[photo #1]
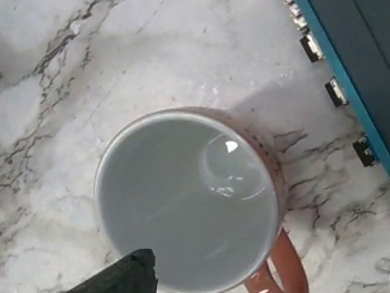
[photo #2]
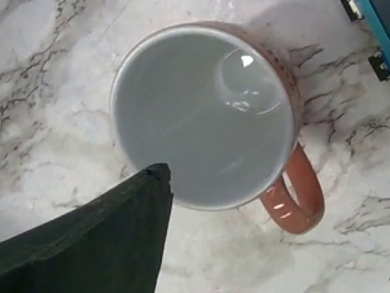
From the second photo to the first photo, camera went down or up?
Up.
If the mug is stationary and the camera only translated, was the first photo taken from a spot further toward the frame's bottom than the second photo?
No.
